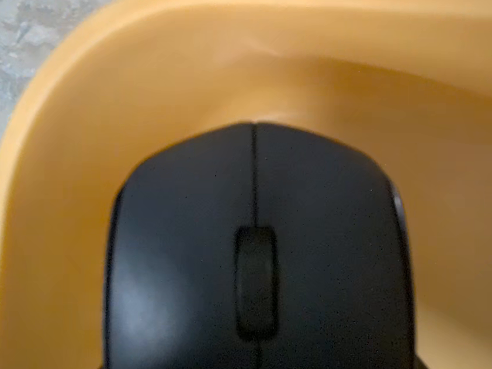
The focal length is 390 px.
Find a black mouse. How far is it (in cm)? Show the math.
Location: (219, 242)
Opposite edges: (105, 316), (413, 314)
Span in the image = √((413 − 105)² + (316 − 314)²) = 308 px
Physical span ≈ 5.4 cm
Depth = focal length × physical span ÷ span in the image = 390 × 5.4 ÷ 308 = 6.8 cm
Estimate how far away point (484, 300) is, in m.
0.111
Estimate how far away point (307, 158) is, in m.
0.075
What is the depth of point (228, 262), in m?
0.070
